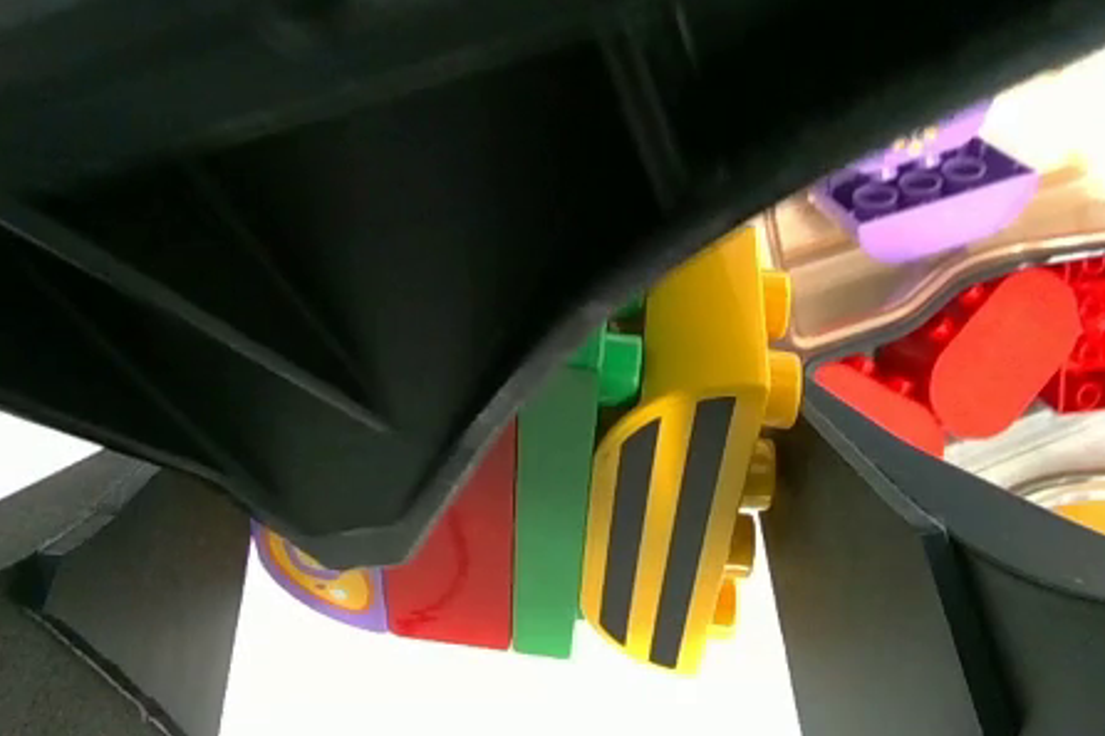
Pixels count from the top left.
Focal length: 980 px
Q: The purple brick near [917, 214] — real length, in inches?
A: Roughly 2.5 inches
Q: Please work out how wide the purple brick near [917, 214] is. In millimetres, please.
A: Roughly 28 millimetres
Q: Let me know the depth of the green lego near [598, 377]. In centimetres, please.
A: Roughly 11.0 centimetres
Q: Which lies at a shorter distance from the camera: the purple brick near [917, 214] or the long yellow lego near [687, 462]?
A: The long yellow lego
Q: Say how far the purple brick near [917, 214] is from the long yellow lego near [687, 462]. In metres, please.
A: Roughly 0.208 metres
